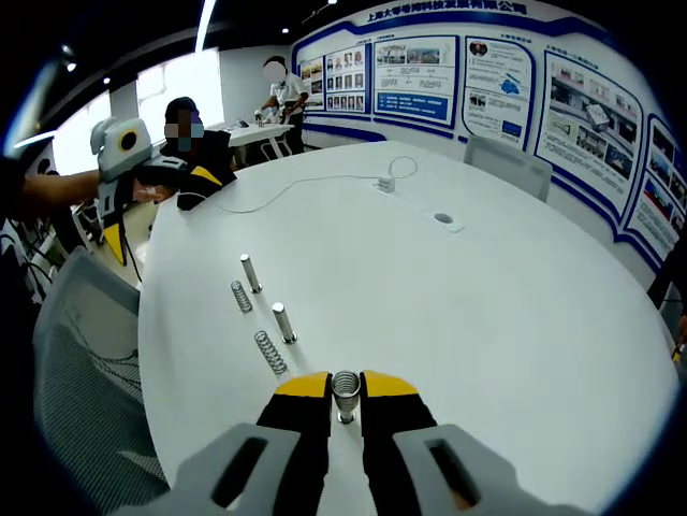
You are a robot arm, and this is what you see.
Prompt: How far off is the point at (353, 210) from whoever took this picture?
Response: Roughly 0.465 m from the viewpoint.

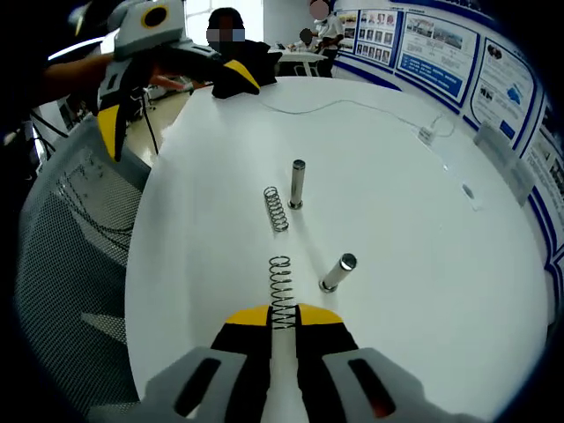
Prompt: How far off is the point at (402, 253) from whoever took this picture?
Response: Roughly 0.177 m from the viewpoint.

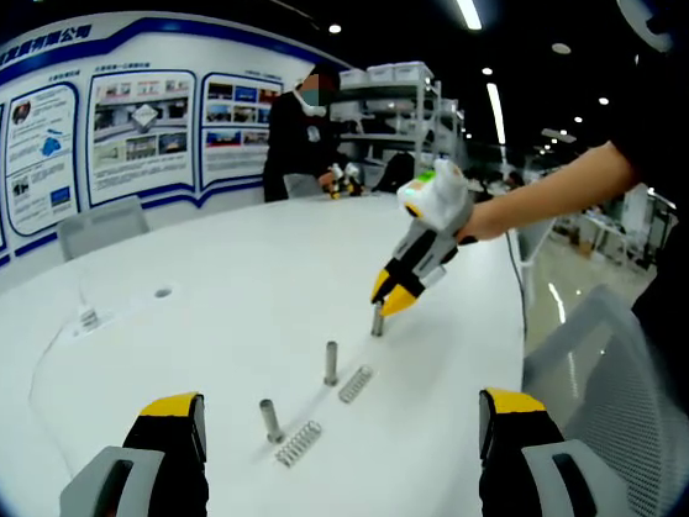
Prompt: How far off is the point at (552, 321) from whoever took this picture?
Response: Roughly 1.628 m from the viewpoint.

